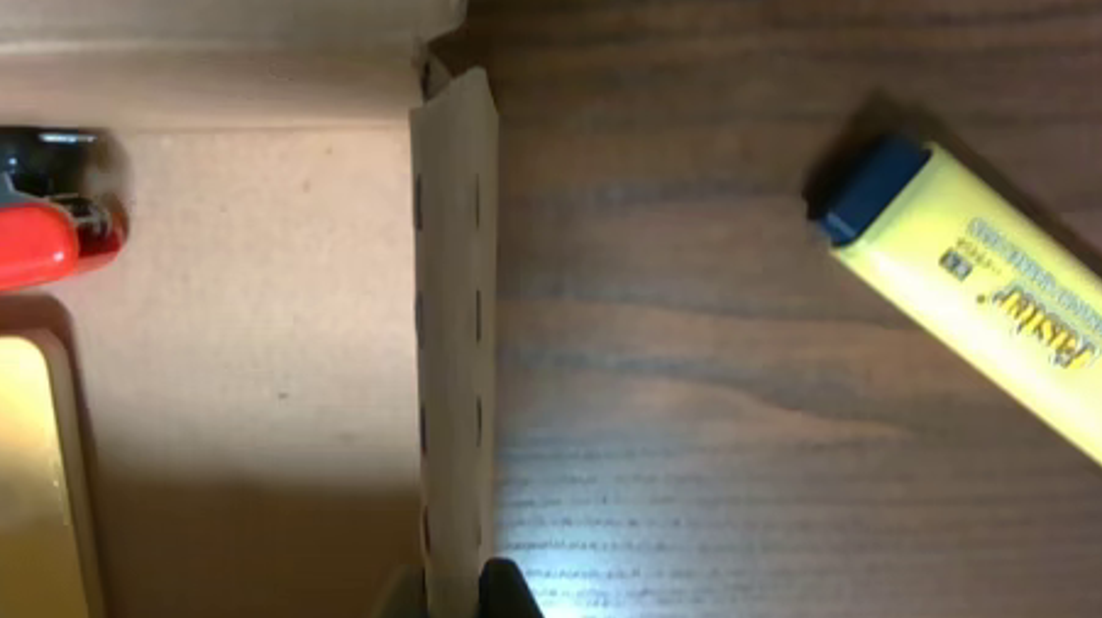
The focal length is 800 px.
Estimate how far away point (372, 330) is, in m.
0.171
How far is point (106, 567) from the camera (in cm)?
18.9
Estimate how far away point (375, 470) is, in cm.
17.8
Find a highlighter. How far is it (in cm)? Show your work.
Pixel: (934, 240)
Opposite edges: (1012, 392), (1100, 279)
Apparent size = sqrt((1100 - 1012)**2 + (392 - 279)**2) = 143 px
Actual size ~ 2.5 cm
Distance = focal length * actual size / apparent size = 800 * 2.5 / 143 = 14.0 cm
